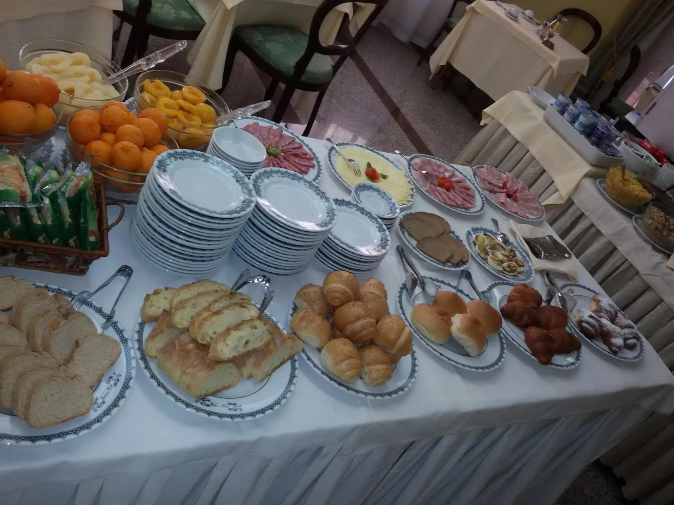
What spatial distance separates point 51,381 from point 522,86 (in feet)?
11.7

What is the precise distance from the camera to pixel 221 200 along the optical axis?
78 centimetres

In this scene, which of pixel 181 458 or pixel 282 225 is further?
pixel 282 225

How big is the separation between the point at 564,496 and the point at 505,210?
111 centimetres

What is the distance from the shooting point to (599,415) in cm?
125

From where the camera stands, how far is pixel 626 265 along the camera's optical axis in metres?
1.79

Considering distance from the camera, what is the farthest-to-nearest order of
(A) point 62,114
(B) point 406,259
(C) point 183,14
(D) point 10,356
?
(C) point 183,14 > (B) point 406,259 > (A) point 62,114 > (D) point 10,356

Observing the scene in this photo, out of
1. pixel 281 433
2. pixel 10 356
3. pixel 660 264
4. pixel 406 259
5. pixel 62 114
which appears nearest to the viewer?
pixel 10 356

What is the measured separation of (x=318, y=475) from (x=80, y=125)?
0.74 meters

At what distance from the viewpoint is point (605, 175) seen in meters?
1.98

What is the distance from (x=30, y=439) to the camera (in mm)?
521

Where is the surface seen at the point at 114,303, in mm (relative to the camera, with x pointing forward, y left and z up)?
(721, 329, -75)

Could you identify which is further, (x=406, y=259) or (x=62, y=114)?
(x=406, y=259)

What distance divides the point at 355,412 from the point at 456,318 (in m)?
0.31

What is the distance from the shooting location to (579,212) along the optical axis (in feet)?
6.40

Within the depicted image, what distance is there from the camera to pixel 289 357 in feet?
2.46

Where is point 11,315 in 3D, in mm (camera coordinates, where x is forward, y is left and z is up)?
(617, 411, -79)

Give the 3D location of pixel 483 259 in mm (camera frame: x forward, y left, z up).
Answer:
(1254, -376, -18)

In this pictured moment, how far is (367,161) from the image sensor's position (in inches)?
53.5

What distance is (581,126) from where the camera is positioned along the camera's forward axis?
2.04 meters

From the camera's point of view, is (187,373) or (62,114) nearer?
(187,373)

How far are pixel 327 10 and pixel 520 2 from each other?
3703mm

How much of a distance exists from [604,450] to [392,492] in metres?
0.68
